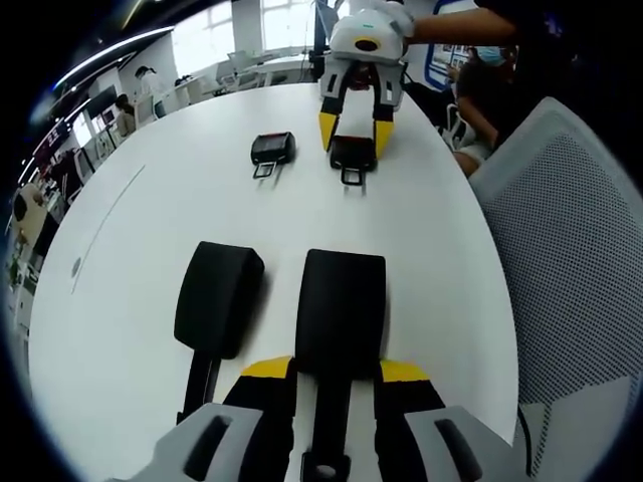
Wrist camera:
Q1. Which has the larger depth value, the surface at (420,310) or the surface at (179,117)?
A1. The surface at (179,117) is farther.

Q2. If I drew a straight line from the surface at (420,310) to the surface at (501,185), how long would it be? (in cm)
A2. ~20.0 centimetres

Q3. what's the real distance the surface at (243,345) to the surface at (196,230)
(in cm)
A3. My estimate is 12.4 centimetres.

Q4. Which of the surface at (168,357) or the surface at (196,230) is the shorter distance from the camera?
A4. It's the surface at (168,357).

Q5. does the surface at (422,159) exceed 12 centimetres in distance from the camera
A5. Yes.

